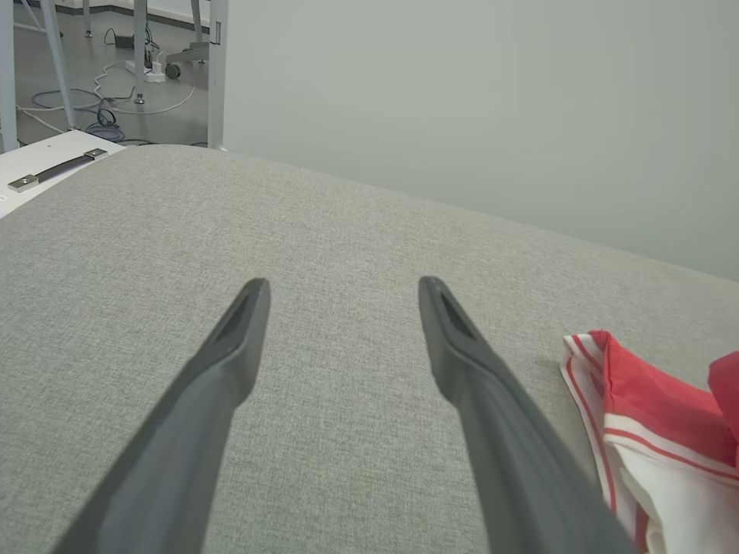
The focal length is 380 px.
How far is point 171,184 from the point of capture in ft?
1.180

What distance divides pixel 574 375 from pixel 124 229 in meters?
0.366

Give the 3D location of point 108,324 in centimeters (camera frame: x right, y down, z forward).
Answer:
(-16.6, 3.1, 22.2)

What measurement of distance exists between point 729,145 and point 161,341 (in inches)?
34.50

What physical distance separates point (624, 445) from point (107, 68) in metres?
2.196

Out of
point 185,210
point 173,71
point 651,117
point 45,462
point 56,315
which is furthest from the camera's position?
point 173,71

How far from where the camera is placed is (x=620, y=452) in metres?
0.233

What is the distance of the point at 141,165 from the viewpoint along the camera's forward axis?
383 mm

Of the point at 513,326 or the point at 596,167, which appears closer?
the point at 513,326

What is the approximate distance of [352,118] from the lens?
2.157ft

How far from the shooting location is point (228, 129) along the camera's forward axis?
27.08 inches

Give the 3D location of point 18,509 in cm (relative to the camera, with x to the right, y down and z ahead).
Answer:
(-15.5, 10.5, 14.6)

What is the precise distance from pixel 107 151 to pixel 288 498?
0.829 meters

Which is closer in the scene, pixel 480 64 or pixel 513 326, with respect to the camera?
pixel 513 326

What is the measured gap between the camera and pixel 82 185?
1.106 ft

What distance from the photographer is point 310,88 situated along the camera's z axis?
2.063 ft

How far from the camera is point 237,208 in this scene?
34.8cm

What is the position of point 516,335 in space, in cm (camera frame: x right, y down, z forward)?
(11.4, 4.6, 30.9)

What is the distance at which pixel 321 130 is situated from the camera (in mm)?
676

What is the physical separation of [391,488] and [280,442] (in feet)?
0.209

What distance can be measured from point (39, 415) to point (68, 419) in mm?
15

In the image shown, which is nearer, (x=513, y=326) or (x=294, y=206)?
(x=513, y=326)

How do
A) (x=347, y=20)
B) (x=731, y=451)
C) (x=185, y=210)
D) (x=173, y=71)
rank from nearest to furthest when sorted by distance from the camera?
(x=731, y=451) < (x=185, y=210) < (x=347, y=20) < (x=173, y=71)
